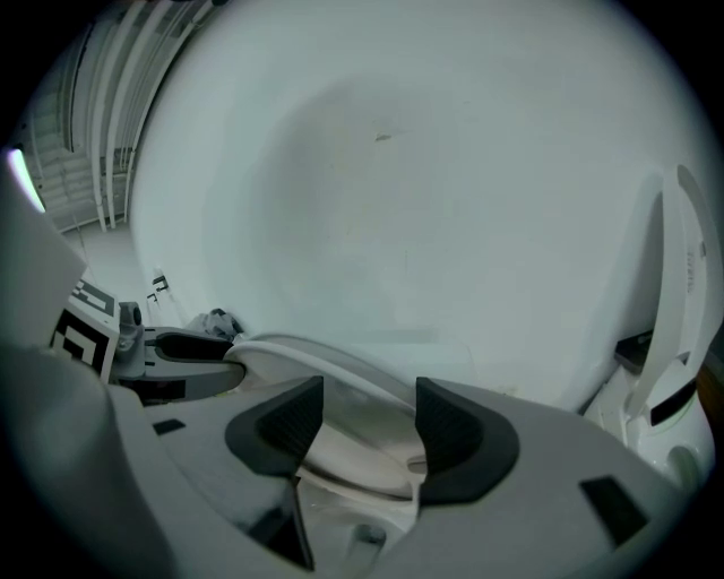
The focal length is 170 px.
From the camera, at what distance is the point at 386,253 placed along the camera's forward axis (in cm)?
30.1

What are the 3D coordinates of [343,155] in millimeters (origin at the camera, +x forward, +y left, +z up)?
(255, 38, 247)

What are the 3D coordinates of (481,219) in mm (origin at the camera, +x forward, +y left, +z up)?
(229, -186, 117)

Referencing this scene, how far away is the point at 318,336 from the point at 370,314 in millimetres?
172

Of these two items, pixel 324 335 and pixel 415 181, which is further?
pixel 324 335

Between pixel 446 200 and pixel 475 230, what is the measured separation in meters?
0.07

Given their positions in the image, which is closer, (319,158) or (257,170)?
(319,158)

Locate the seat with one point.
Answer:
(322, 361)

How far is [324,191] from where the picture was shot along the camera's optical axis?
29.2 cm

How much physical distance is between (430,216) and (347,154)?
0.601 ft

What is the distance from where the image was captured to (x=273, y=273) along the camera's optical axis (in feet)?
1.34

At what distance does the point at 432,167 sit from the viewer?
223 mm

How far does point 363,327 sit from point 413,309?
121 millimetres

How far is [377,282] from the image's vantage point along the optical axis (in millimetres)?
327

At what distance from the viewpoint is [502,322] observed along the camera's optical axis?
274mm

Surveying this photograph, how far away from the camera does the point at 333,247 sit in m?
0.33

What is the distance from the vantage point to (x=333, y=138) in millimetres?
246

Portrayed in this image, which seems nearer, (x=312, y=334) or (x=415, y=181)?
(x=415, y=181)
